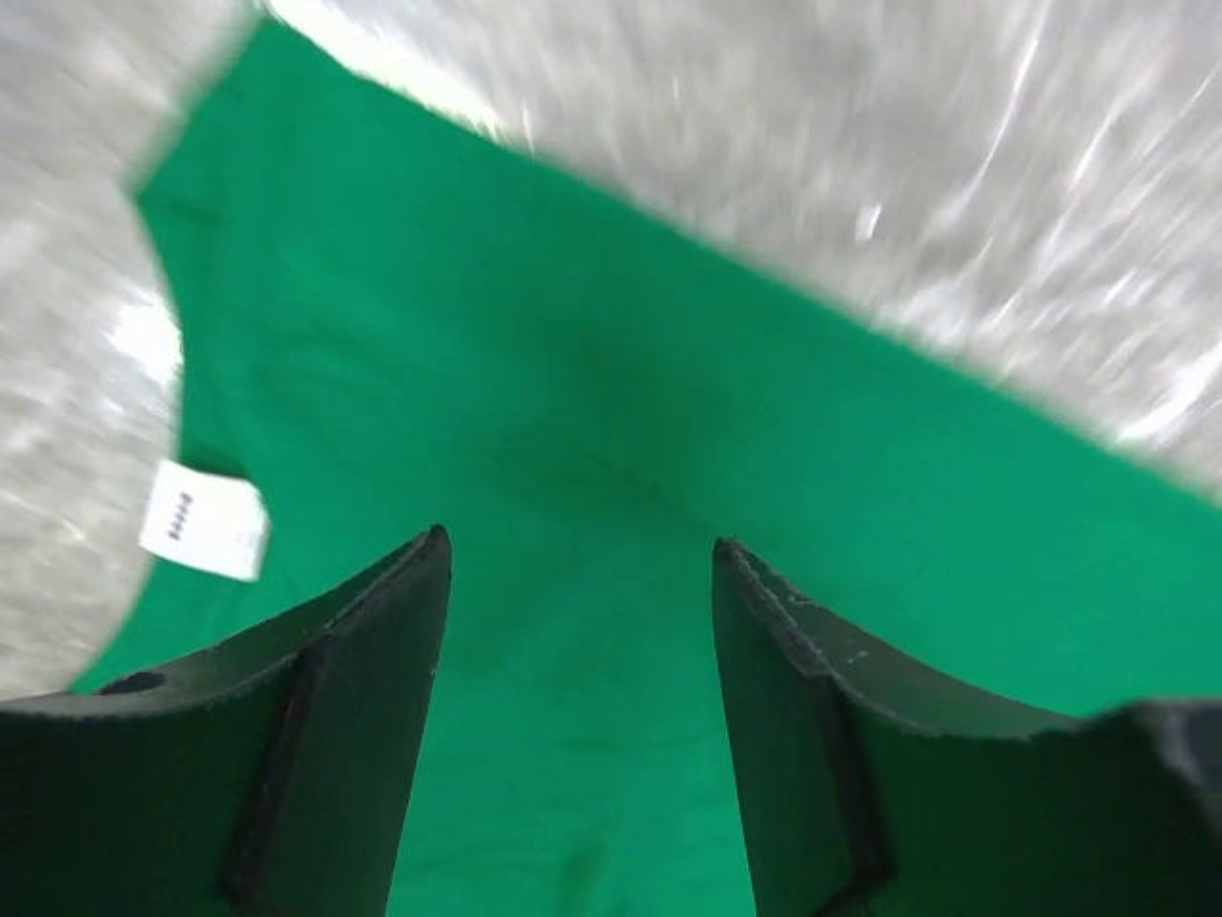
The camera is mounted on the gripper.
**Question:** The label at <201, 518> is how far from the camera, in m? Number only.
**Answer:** 0.219

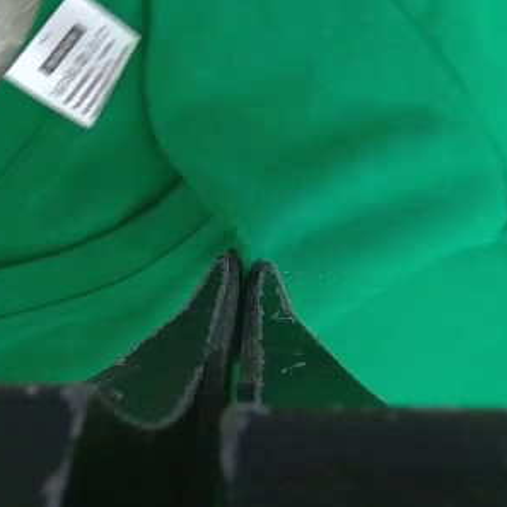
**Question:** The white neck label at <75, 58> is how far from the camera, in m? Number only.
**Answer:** 0.188

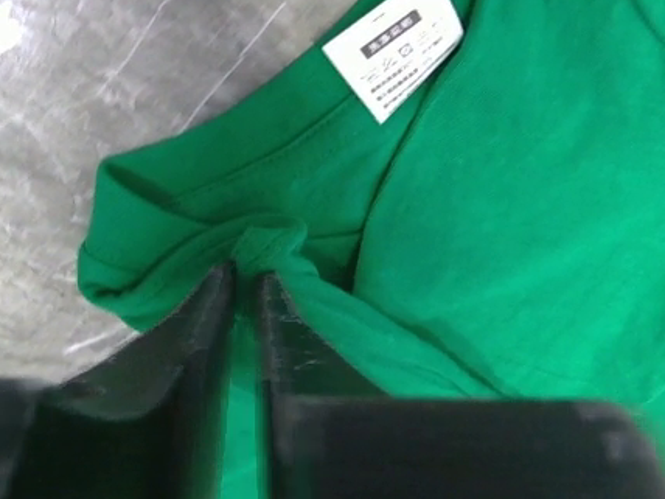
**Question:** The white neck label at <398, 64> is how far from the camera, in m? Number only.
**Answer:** 0.153

